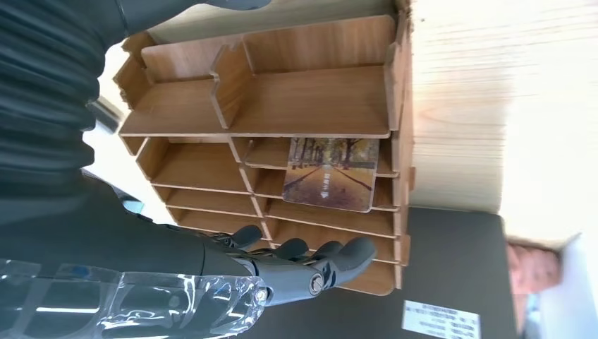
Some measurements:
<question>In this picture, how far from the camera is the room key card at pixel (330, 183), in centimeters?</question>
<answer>19.6 centimeters</answer>
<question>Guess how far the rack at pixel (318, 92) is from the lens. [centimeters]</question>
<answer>20.1 centimeters</answer>
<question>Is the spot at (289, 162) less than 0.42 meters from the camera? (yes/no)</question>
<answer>yes</answer>
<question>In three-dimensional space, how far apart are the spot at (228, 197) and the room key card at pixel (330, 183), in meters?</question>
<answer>0.104 meters</answer>
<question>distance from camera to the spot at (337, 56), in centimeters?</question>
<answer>20.5 centimeters</answer>
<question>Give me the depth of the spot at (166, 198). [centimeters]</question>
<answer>28.1 centimeters</answer>
